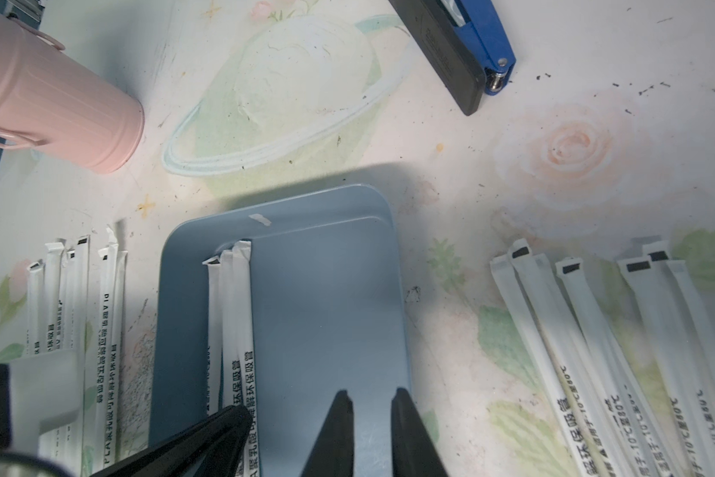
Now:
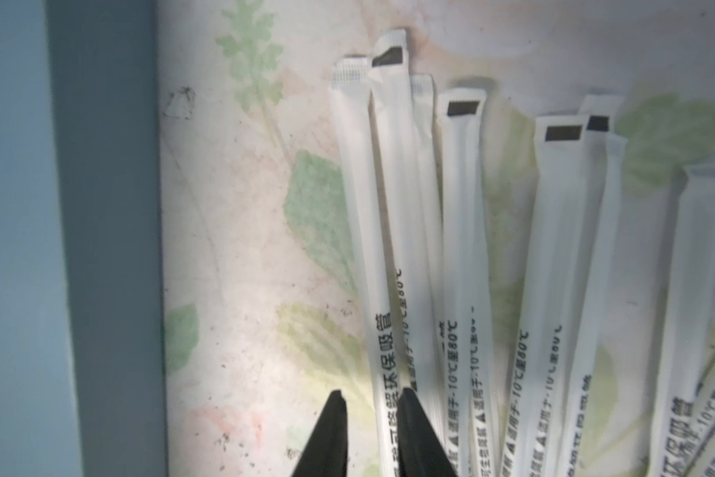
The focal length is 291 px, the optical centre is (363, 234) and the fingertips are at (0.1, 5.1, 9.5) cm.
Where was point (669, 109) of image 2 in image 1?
[704, 237]
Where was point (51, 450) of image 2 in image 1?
out of view
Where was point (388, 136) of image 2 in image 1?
[533, 290]
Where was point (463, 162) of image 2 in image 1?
[583, 295]
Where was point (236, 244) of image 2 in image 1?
[453, 366]
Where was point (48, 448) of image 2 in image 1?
out of view
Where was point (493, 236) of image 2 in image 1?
[620, 335]
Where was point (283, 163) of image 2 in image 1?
[472, 314]
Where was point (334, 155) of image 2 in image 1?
[500, 305]
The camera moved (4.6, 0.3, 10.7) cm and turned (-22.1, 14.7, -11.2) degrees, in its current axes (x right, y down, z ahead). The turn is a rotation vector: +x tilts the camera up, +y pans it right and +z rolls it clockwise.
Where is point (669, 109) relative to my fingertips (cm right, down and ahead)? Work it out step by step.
Same point in image 1: (704, 237)
Lens distortion: small
With the camera's turn undone = (704, 237) rotated by (22.1, -14.7, 11.2) degrees = (576, 181)
Parallax in x = 576 - 669 = -93 px
Pixels from centre = 576 - 363 = 213 px
Depth = (focal length * move right - pixels from centre * move ahead) / parallax = (291 * 4.6 - 213 * 10.7) / (-93) = (1338.6 - 2279.1) / (-93) = -940.5 / (-93) = 10.1 cm
Right of the camera ~ 10.7 cm
Down from the camera ~ -4.1 cm
From the fingertips = (right, down, depth) - fingertips = (10.7, -4.1, 10.1) - (0.1, 5.1, 9.5) = (10.6, -9.2, 0.6) cm
Between the fingers? no
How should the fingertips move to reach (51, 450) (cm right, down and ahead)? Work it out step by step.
Same point in image 1: out of view, so can't triangulate
Depth ~ 8.0 cm
Right of the camera ~ -8.7 cm
Down from the camera ~ 5.6 cm
From the fingertips = (right, down, depth) - fingertips = (-8.7, 5.6, 8.0) - (0.1, 5.1, 9.5) = (-8.8, 0.5, -1.5) cm
Between the fingers? no
